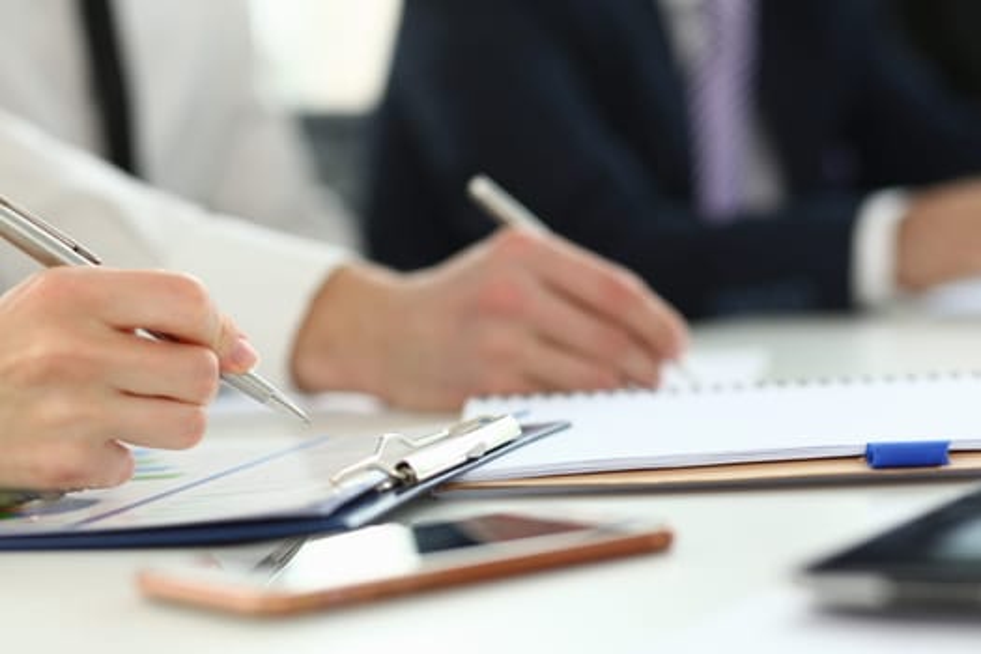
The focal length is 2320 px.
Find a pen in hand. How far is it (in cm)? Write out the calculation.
Position in the image: (524, 221)
Edges: (471, 178), (696, 380)
Size in pixels = √((696 − 471)² + (380 − 178)²) = 302 px
Actual size ≈ 12.3 cm
Depth = focal length × actual size / size in pixels = 2320 × 12.3 / 302 = 94.5 cm
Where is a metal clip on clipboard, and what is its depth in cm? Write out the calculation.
Position in the image: (430, 451)
Edges: (331, 481), (520, 426)
Size in pixels = √((520 − 331)² + (481 − 426)²) = 197 px
Actual size ≈ 5.9 cm
Depth = focal length × actual size / size in pixels = 2320 × 5.9 / 197 = 69.5 cm
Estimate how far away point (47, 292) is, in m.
0.68
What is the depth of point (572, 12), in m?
1.35
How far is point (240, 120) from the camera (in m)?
1.29
